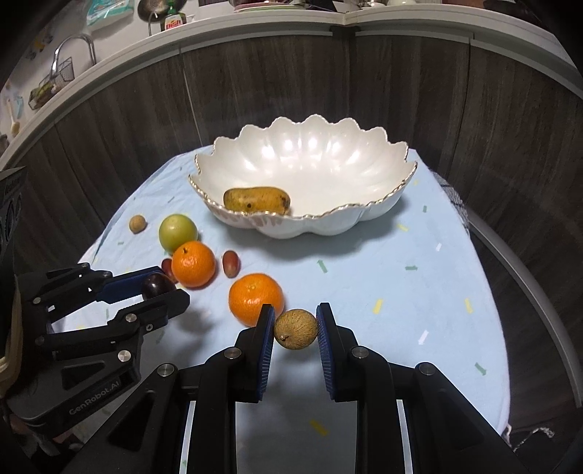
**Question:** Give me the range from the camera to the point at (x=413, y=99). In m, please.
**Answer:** About 0.344 m

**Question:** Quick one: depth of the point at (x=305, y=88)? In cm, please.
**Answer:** About 49.2 cm

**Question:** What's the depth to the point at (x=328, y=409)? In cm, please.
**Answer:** About 12.7 cm

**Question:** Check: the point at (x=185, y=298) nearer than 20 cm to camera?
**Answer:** Yes

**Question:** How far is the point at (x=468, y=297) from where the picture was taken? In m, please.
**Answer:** About 0.167 m

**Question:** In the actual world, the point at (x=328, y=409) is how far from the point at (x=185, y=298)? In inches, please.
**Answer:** About 4.9 in

